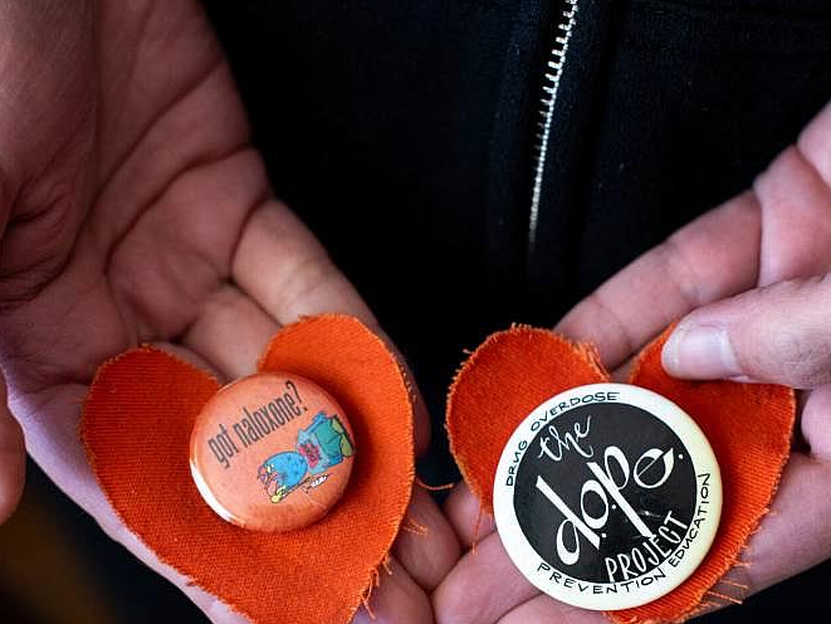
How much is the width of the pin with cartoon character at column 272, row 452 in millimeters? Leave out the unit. 32
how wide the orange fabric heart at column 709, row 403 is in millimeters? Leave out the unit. 68
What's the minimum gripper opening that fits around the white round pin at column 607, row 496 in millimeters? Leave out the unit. 44
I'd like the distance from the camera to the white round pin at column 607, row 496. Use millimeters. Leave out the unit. 304
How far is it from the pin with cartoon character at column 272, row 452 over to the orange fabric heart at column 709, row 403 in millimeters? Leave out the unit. 88
